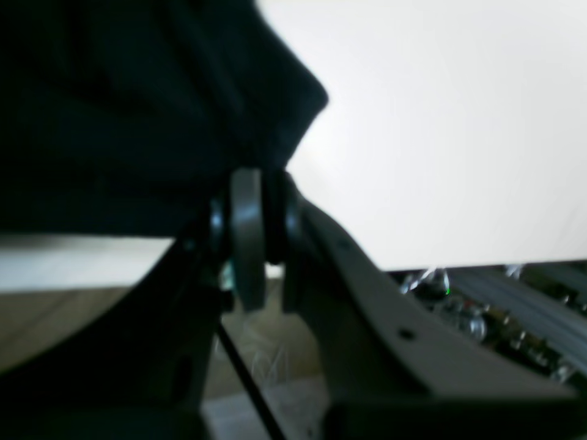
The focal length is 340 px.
Let me know the depth of point <476, 151>.
1) 274 mm
2) 129 mm
1

Is the distance from the camera to point <493, 249> smaller than the distance from the camera to point <132, 201>?
1) Yes
2) No
2

depth of point <576, 322> relative to point <290, 127>, how much more
1) 396 mm
2) 201 mm
3) 1536 mm
4) 780 mm
1

I want to know how far point <576, 322> is from point <493, 249>.
1) 92 mm
2) 180 mm
3) 351 mm
3

